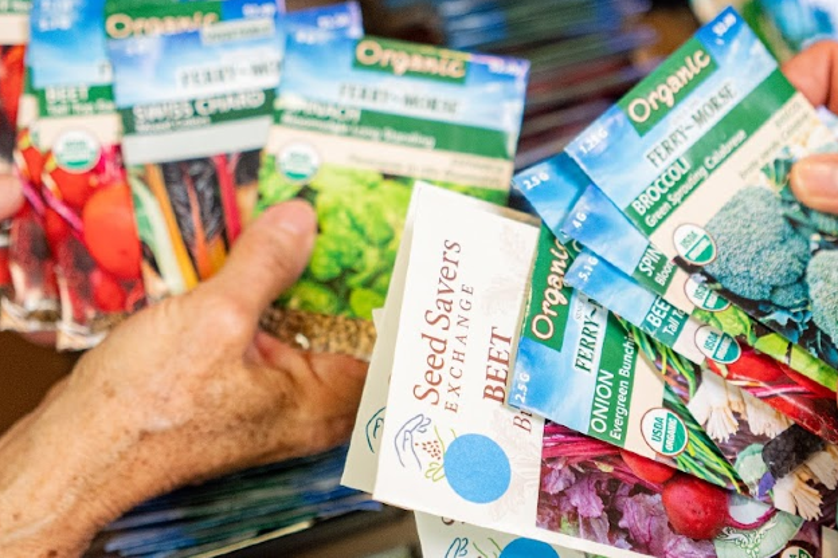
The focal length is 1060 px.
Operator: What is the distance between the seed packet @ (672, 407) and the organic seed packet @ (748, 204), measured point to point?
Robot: 58 mm
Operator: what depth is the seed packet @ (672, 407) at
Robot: 271 mm
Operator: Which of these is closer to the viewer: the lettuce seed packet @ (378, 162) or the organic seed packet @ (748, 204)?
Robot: the organic seed packet
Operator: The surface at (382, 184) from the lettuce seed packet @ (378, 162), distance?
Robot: 7 mm
